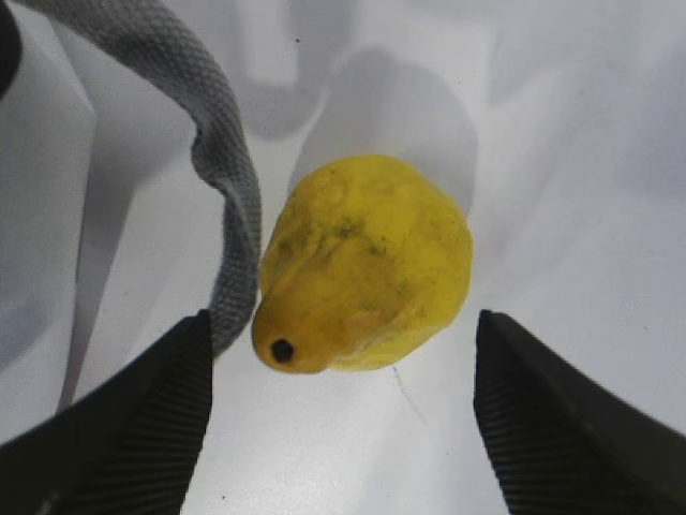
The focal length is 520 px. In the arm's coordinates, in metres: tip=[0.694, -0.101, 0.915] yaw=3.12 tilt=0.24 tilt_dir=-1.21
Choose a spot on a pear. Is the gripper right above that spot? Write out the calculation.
Pear: at (364, 269)
Going straight down, the gripper lands at: (346, 312)
Gap right in the image ≈ 0.005 m
Gap up in the image ≈ 0.009 m
Image right, in the arm's axes = (cos(yaw), sin(yaw)) = (cos(3.12), sin(3.12)) = (-1.000, 0.022)
Image up, in the arm's axes = (-sin(yaw), cos(yaw)) = (-0.022, -1.000)
Move = gap right * image right + gap up * image up = 0.005 * (-1.000, 0.022) + 0.009 * (-0.022, -1.000) = (-0.005, -0.009) m
Target = tip + move = (0.694, -0.101) + (-0.005, -0.009) = (0.689, -0.110) m
Distance to move = sqrt((-0.005)^2 + (-0.009)^2) = 0.010 m
Lined up (within 0.02 m)? 0.010 < 0.02, so yes
